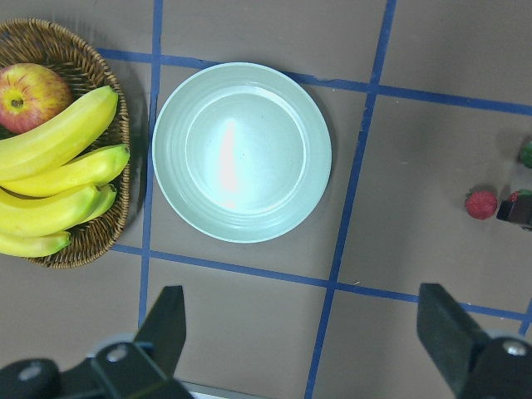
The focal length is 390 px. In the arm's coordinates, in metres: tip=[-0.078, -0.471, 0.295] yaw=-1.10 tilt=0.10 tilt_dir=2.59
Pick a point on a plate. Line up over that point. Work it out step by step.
Plate: at (241, 149)
Where the gripper would land: (309, 168)
Error right in the picture ≈ -0.076 m
Error up in the picture ≈ 0.021 m
Picture right, in the arm's axes = (cos(yaw), sin(yaw)) = (cos(-1.10), sin(-1.10)) = (0.454, -0.891)
Picture up, in the arm's axes = (-sin(yaw), cos(yaw)) = (0.891, 0.454)
Move = error right × picture right + error up × picture up = -0.076 × (0.454, -0.891) + 0.021 × (0.891, 0.454) = (-0.016, 0.077) m
Goal = tip + move = (-0.078, -0.471) + (-0.016, 0.077) = (-0.094, -0.394) m
Length of the move = √((-0.016)² + 0.077²) = 0.079 m
Lined up before moving (within 0.02 m)? 0.079 ≥ 0.02, so no
